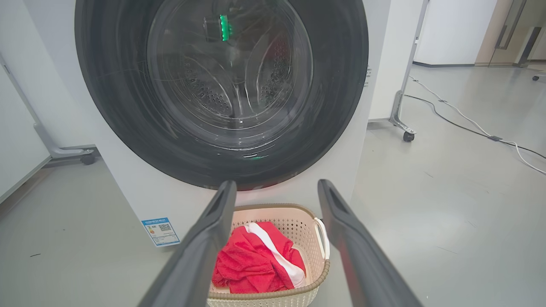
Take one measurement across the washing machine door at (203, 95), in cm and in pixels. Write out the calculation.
Physical size ≈ 46.6 cm
Endpoints: (91, 95), (359, 95)
Apparent size = 359 - 91 = 268 px
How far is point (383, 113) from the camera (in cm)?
119.5
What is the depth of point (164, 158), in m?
0.415
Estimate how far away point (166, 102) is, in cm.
40.8
